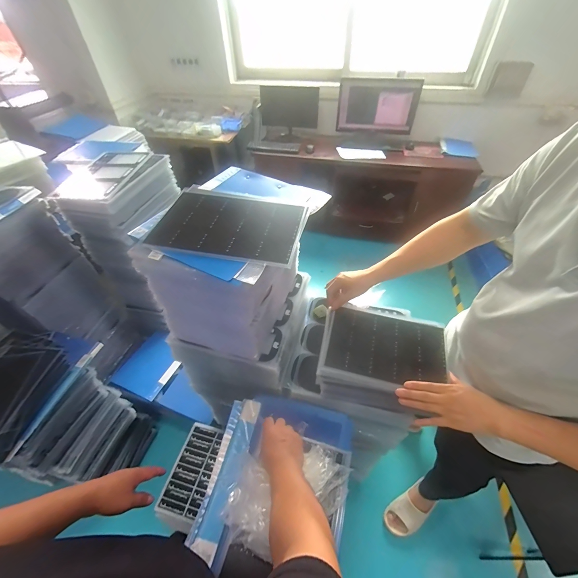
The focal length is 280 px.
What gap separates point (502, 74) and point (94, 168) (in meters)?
2.374

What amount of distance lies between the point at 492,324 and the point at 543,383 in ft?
0.367

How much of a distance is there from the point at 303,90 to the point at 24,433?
234.4 cm

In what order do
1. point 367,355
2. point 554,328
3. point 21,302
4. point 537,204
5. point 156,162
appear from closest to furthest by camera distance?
1. point 554,328
2. point 537,204
3. point 367,355
4. point 21,302
5. point 156,162

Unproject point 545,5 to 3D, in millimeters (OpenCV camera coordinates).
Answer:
(1394, -1538, 1538)

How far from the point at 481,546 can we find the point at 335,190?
6.555ft

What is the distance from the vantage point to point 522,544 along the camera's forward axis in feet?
3.352

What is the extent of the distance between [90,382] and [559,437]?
1.198m

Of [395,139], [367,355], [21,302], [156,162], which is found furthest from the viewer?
[395,139]

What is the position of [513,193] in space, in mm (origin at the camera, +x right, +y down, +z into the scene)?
(406, -173, 512)

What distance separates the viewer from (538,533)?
79.7cm

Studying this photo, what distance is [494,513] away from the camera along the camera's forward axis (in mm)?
1047

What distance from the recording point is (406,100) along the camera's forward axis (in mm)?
1889

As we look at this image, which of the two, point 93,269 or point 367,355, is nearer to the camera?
point 367,355

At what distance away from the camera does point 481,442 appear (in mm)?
599

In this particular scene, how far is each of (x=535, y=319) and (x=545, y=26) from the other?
84.27 inches

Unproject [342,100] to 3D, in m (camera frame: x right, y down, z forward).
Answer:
(0.375, -1.322, 1.990)

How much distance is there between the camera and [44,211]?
3.134 feet

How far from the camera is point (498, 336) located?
1.628ft

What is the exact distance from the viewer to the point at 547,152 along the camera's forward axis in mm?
455

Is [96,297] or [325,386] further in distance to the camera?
[96,297]

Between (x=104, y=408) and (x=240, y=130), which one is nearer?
(x=104, y=408)

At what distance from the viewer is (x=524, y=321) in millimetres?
453
